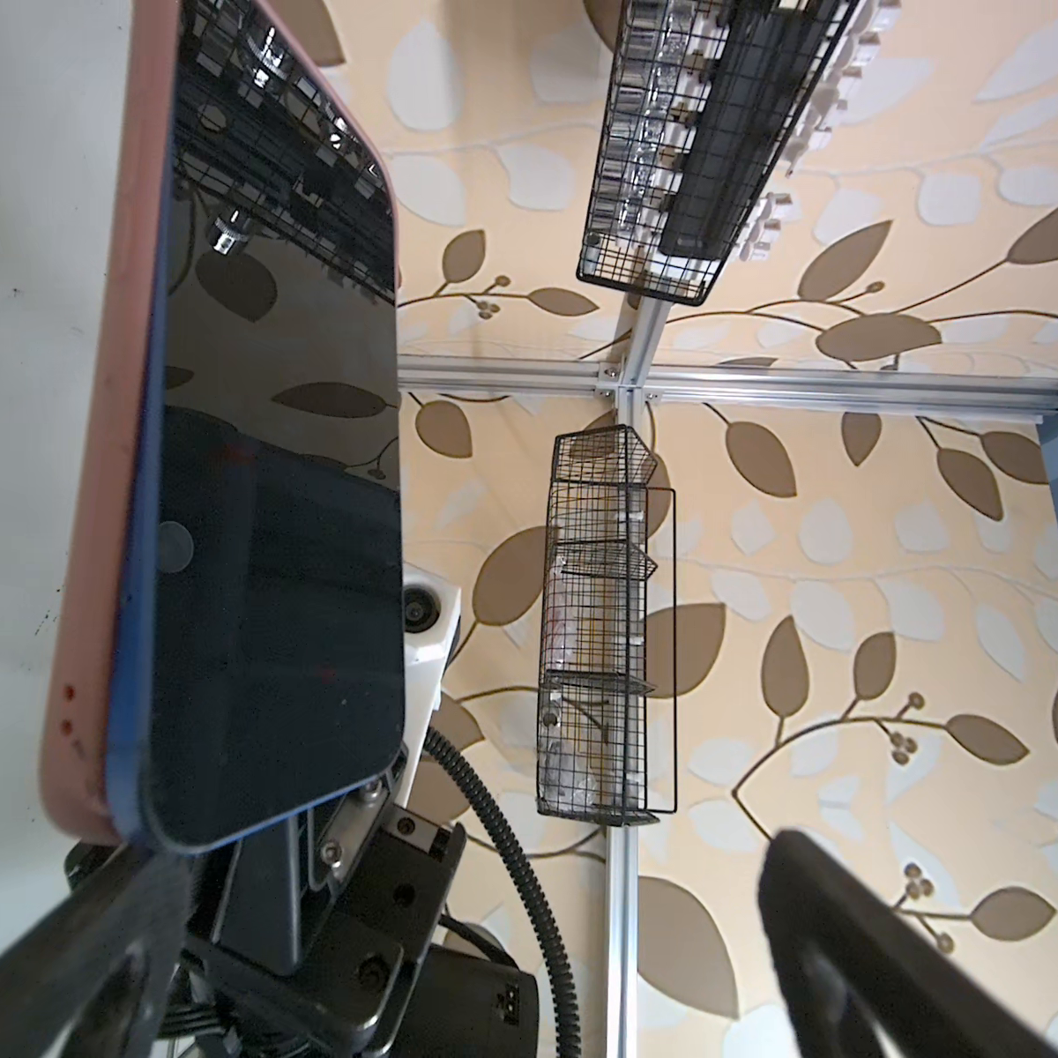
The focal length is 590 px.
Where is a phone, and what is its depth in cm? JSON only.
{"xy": [227, 711], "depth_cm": 9.3}
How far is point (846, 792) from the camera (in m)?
0.652
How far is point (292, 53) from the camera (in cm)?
12.4
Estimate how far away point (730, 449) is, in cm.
77.8
